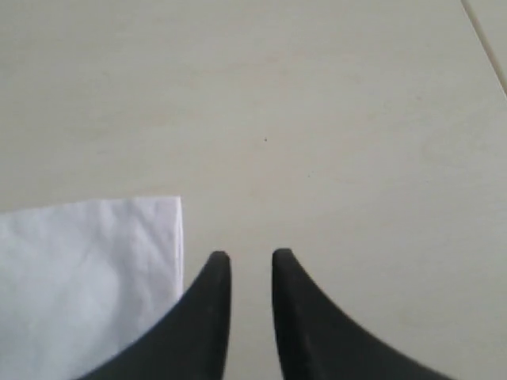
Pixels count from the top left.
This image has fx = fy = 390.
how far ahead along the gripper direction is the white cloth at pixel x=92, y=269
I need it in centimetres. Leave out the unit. 4.2
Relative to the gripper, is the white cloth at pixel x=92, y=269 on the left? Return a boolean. True
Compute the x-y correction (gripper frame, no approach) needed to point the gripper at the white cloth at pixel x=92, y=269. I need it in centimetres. left 6.9, then down 2.3
